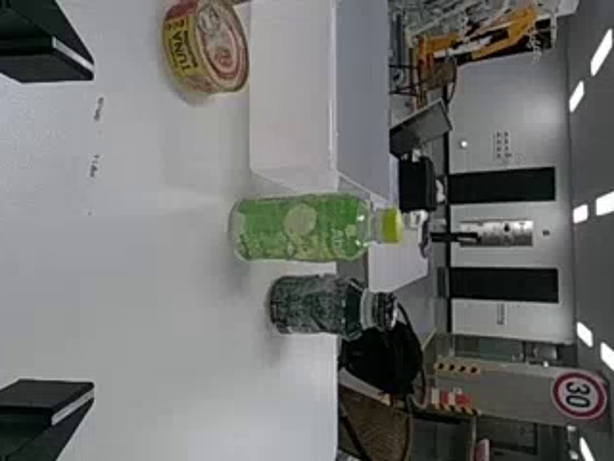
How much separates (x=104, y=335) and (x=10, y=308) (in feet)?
0.212

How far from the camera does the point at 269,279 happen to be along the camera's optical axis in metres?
0.469

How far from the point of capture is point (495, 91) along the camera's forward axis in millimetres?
7385

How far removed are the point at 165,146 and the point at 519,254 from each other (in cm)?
806.7

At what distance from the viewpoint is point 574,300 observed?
7206mm

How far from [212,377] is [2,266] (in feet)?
0.686

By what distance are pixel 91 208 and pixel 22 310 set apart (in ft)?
0.233

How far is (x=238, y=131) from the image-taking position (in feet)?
1.362

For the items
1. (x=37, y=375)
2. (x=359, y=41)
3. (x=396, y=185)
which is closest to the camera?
(x=37, y=375)

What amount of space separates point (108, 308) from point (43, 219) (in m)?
0.071

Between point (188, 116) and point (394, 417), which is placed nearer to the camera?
point (188, 116)

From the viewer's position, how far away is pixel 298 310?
0.446m

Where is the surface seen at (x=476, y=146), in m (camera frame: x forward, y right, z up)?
(7.533, 3.036, 1.498)

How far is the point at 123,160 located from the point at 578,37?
336.69 inches

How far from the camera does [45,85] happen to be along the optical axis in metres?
0.228

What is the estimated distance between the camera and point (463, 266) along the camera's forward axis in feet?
25.217

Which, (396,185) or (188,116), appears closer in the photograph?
(188,116)

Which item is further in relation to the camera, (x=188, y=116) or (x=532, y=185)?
(x=532, y=185)

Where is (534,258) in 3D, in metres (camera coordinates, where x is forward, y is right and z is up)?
(7.336, 3.948, -0.484)

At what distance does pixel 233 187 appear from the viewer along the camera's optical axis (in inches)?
15.89

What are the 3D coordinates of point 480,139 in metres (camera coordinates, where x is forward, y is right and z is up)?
(7.509, 3.095, 1.631)

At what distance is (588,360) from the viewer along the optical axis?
7008mm

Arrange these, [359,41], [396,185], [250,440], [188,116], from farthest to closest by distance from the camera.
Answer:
1. [396,185]
2. [359,41]
3. [250,440]
4. [188,116]
